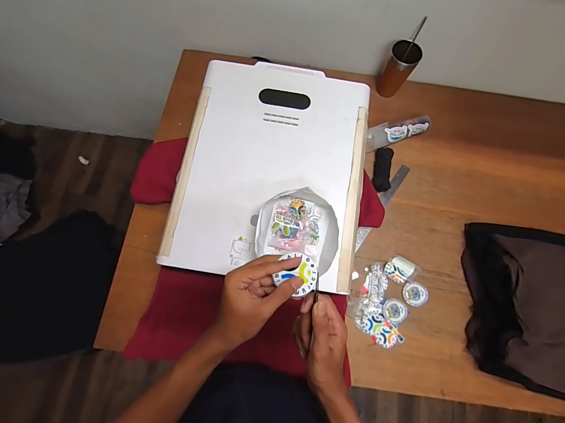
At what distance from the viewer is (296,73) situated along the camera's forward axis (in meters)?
0.690

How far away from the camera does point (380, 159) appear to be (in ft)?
2.654

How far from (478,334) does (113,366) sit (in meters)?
1.499

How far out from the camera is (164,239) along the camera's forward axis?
1.888 feet

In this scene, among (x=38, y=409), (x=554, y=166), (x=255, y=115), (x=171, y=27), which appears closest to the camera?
(x=255, y=115)

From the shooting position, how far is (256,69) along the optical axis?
69.0cm

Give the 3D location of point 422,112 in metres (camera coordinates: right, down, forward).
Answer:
(0.442, -0.313, 0.879)

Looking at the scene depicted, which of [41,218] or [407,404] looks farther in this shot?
[41,218]

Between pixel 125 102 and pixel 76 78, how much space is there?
0.254m

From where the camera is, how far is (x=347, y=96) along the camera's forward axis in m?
0.662

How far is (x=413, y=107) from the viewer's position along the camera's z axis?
0.880m

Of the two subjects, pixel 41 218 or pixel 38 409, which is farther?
pixel 41 218

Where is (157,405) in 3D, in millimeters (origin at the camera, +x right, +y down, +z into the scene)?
(-154, 239, 342)

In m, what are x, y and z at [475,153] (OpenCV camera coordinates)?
(0.598, -0.181, 0.860)

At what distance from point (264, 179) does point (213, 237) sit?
0.161 metres

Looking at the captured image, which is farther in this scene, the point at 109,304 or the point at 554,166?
the point at 554,166

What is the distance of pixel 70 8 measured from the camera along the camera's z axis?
4.353 feet

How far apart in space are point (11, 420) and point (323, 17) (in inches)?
82.48

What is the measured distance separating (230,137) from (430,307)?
650mm

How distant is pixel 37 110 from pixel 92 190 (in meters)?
0.593

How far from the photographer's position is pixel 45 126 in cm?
172.7

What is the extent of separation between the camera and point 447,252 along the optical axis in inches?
29.81

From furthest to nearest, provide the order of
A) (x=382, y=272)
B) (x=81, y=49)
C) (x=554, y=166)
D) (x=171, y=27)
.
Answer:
1. (x=171, y=27)
2. (x=81, y=49)
3. (x=554, y=166)
4. (x=382, y=272)
